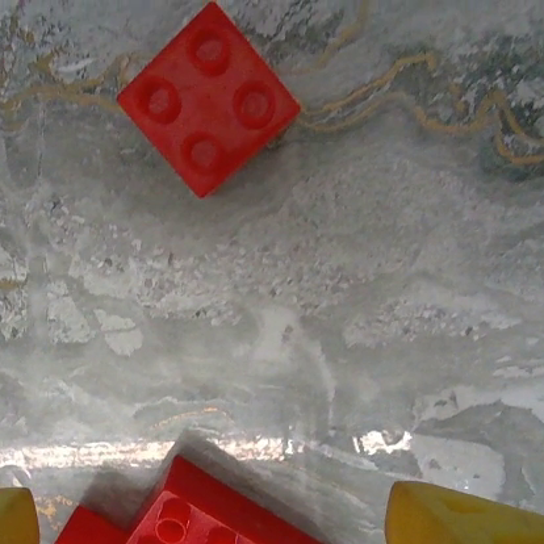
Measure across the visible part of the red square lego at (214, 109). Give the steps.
Physical size ≈ 3.2 cm
Opposite edges: (163, 49), (254, 155)
Size in pixels = √((254 - 163)² + (155 - 49)²) = 140 px
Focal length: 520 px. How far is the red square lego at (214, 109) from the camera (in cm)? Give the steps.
Distance = focal length × physical size / size in pixels = 520 × 3.2 / 140 = 11.9 cm
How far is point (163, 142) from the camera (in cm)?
12.1
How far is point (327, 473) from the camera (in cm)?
16.0
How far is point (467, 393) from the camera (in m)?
0.15
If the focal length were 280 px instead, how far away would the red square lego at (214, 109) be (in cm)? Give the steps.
Distance = focal length × physical size / size in pixels = 280 × 3.2 / 140 = 6.4 cm
